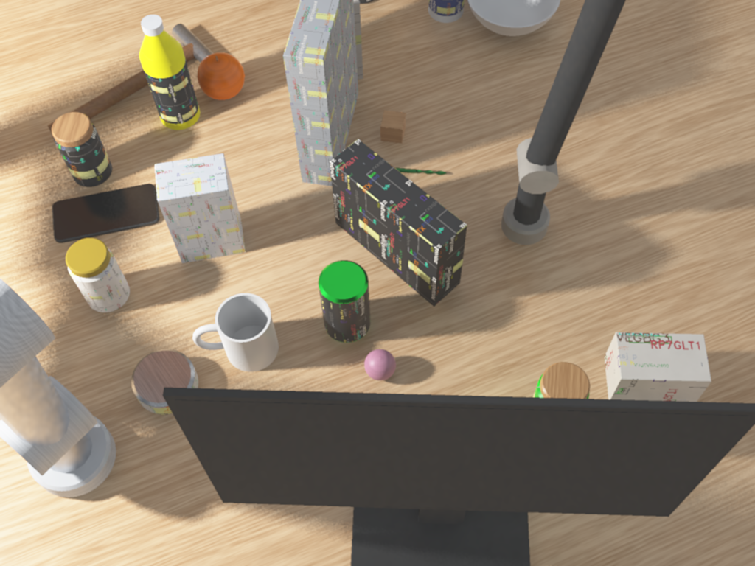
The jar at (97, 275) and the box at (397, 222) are 0.4 meters apart.
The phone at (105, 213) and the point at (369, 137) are 0.4 meters apart.
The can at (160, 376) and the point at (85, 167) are 0.4 meters apart.
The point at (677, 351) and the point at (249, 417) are 0.6 meters apart.
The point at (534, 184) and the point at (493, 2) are 0.5 meters apart.
